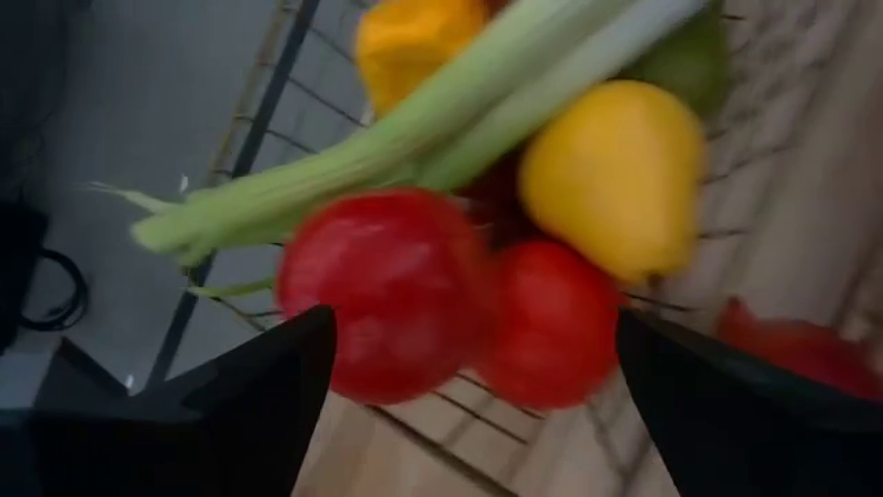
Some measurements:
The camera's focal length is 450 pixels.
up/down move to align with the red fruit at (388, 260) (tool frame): 6 millimetres up
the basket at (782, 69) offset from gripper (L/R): 175 millimetres to the right
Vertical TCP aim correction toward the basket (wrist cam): up
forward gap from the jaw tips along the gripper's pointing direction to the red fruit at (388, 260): 33 millimetres
